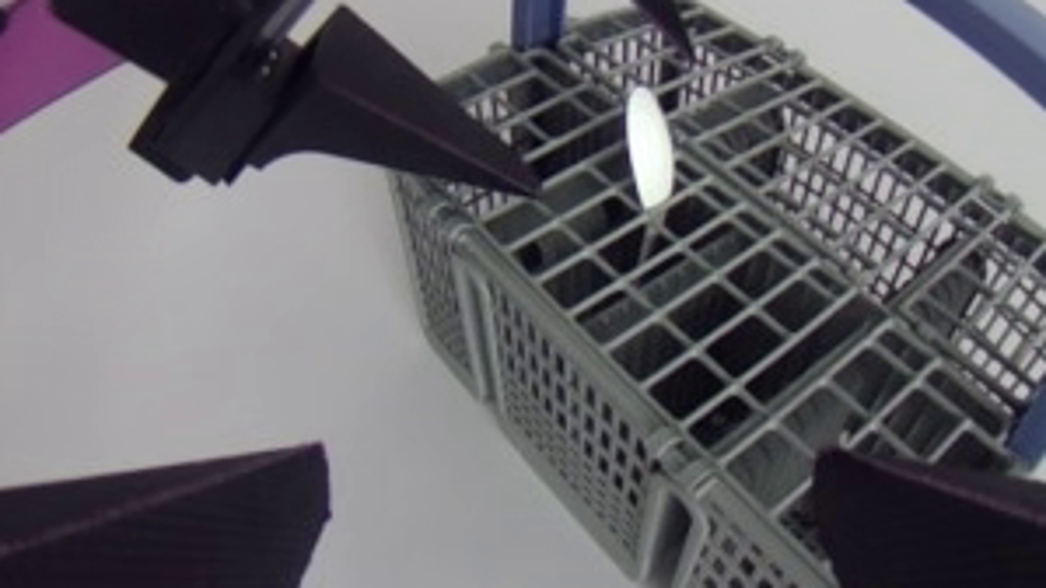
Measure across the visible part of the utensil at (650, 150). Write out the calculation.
True span ~ 3.8 cm
Edge pixels: (638, 84), (662, 215)
Apparent span = sqrt((662 - 638)**2 + (215 - 84)**2) = 133 px
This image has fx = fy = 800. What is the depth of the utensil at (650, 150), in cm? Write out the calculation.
Distance from the camera = focal length * true span / apparent span = 800 * 3.8 / 133 = 22.9 cm
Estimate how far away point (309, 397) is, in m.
0.33
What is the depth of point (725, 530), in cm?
18.4
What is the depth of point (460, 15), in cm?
54.0
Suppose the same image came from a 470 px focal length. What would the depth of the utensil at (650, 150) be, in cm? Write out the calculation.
Distance from the camera = focal length * true span / apparent span = 470 * 3.8 / 133 = 13.4 cm
